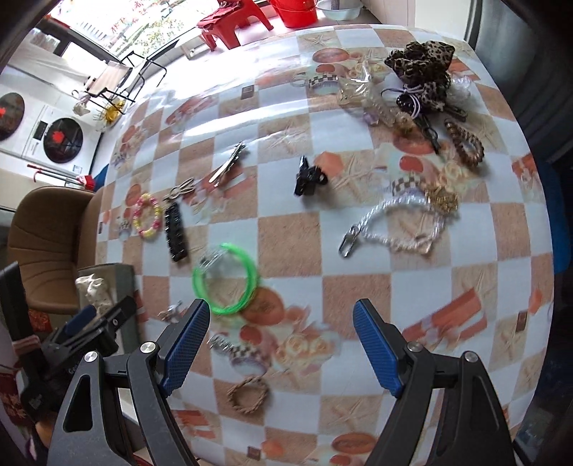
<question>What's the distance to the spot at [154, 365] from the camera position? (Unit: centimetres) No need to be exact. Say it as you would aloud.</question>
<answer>seven centimetres</answer>
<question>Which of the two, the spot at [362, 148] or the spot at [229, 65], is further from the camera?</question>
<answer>the spot at [229, 65]</answer>
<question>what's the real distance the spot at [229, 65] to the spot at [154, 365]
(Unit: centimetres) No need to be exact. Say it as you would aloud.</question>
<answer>forty-two centimetres</answer>
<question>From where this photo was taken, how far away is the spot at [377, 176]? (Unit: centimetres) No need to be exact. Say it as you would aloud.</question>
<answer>twenty centimetres</answer>
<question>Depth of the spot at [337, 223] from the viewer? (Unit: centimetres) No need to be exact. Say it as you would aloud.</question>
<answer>twenty-one centimetres</answer>
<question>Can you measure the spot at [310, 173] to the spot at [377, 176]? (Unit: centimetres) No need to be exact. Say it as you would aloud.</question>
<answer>seven centimetres</answer>
